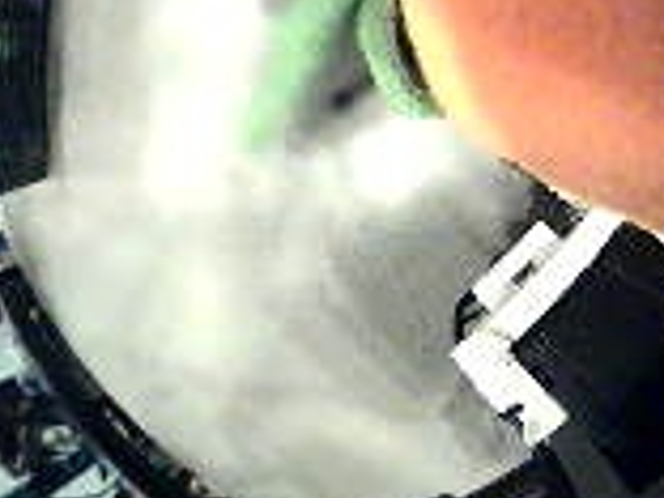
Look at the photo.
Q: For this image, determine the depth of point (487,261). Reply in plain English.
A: Relative to the camera, point (487,261) sits at a depth of 82 mm.
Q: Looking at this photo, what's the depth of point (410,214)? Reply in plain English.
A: The depth of point (410,214) is 87 mm.
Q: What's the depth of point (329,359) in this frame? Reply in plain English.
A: The camera is separated from point (329,359) by 125 mm.
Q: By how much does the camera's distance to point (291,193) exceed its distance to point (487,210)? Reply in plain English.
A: Relative to the camera, point (291,193) is deeper than point (487,210) by 25 mm.
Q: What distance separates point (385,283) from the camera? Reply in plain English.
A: Relative to the camera, point (385,283) sits at a depth of 100 mm.
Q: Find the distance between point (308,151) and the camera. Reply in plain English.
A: The camera sees point (308,151) at a depth of 93 mm.
